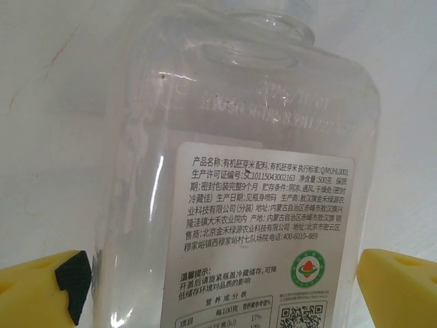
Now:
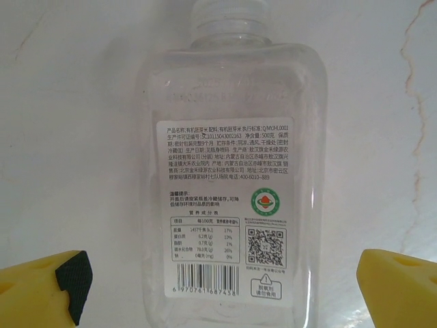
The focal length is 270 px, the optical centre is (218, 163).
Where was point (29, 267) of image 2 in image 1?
on the gripper
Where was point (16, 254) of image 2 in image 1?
hidden
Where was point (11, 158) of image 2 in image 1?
[36, 191]
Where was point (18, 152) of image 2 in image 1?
[43, 185]
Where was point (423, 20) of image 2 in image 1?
out of view
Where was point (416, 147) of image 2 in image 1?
out of view
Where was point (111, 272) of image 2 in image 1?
out of view
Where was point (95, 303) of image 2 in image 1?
out of view
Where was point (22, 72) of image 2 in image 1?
[52, 92]
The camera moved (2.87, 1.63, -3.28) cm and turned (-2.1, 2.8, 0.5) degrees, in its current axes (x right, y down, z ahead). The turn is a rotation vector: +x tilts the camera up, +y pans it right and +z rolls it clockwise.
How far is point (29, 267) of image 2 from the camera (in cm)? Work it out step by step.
Match in image 1: it moves with the camera, so can't triangulate
Estimated depth: about 7.8 cm
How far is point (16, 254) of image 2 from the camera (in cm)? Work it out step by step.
Match in image 1: hidden, so can't triangulate
Estimated depth: about 20.2 cm
